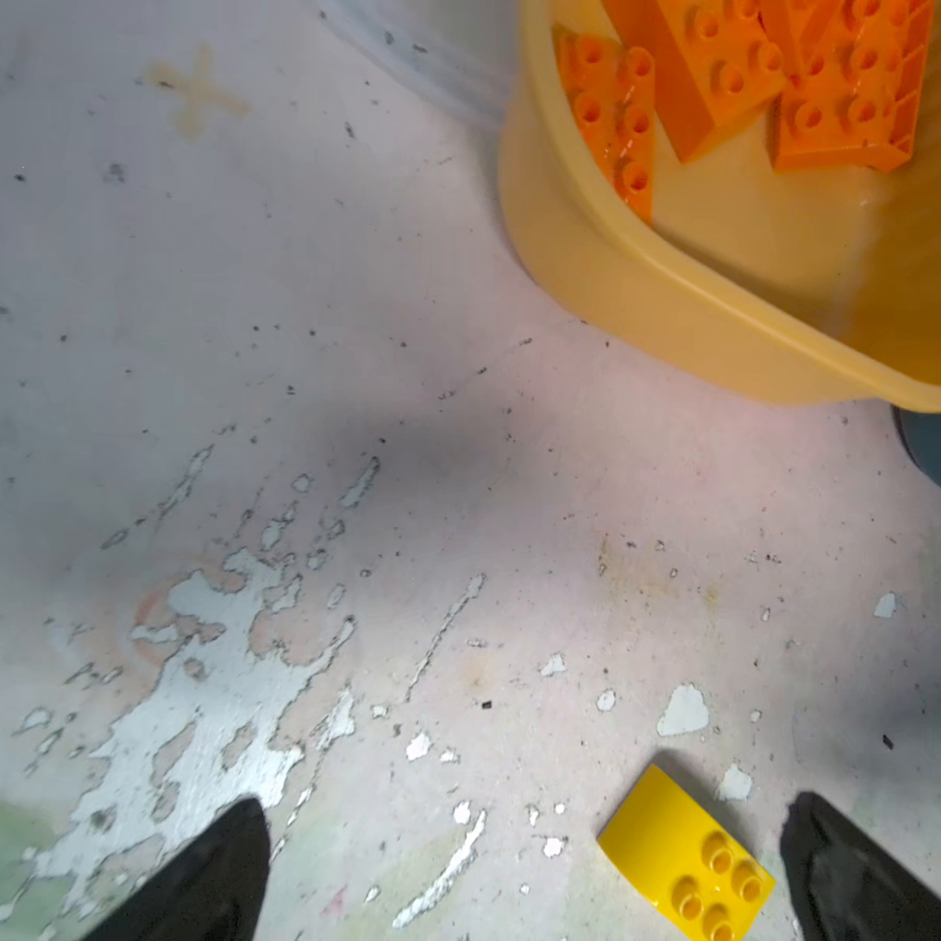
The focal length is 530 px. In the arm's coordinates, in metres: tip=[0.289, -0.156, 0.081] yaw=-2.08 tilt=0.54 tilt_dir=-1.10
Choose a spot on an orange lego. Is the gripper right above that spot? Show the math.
Orange lego: at (718, 60)
Spot straight below the gripper: (444, 679)
Offset right in the image ≈ 0.081 m
Offset up in the image ≈ 0.177 m
Image right, in the arm's axes = (cos(yaw), sin(yaw)) = (cos(-2.08), sin(-2.08)) = (-0.487, -0.873)
Image up, in the arm's axes = (-sin(yaw), cos(yaw)) = (0.873, -0.487)
Move = offset right × image right + offset up × image up = 0.081 × (-0.487, -0.873) + 0.177 × (0.873, -0.487) = (0.115, -0.157) m
New position = tip + move = (0.289, -0.156) + (0.115, -0.157) = (0.404, -0.313) m
Distance to move = √(0.115² + (-0.157)²) = 0.195 m
Lined up (within 0.02 m)? 0.195 ≥ 0.02, so no
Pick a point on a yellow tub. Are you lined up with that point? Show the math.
Yellow tub: at (844, 282)
Spot straight below the gripper: (444, 679)
Offset right in the image ≈ 0.151 m
Offset up in the image ≈ 0.128 m
Image right, in the arm's axes = (cos(yaw), sin(yaw)) = (cos(-2.08), sin(-2.08)) = (-0.487, -0.873)
Image up, in the arm's axes = (-sin(yaw), cos(yaw)) = (0.873, -0.487)
Move = offset right × image right + offset up × image up = 0.151 × (-0.487, -0.873) + 0.128 × (0.873, -0.487) = (0.038, -0.194) m
New position = tip + move = (0.289, -0.156) + (0.038, -0.194) = (0.327, -0.350) m
Distance to move = √(0.038² + (-0.194)²) = 0.198 m
Lined up (within 0.02 m)? 0.198 ≥ 0.02, so no
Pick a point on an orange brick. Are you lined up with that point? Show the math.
Orange brick: at (854, 47)
Spot straight below the gripper: (444, 679)
Offset right in the image ≈ 0.134 m
Offset up in the image ≈ 0.191 m
Image right, in the arm's axes = (cos(yaw), sin(yaw)) = (cos(-2.08), sin(-2.08)) = (-0.487, -0.873)
Image up, in the arm's axes = (-sin(yaw), cos(yaw)) = (0.873, -0.487)
Move = offset right × image right + offset up × image up = 0.134 × (-0.487, -0.873) + 0.191 × (0.873, -0.487) = (0.101, -0.210) m
New position = tip + move = (0.289, -0.156) + (0.101, -0.210) = (0.390, -0.366) m
Distance to move = √(0.101² + (-0.210)²) = 0.233 m
Lined up (within 0.02 m)? 0.233 ≥ 0.02, so no
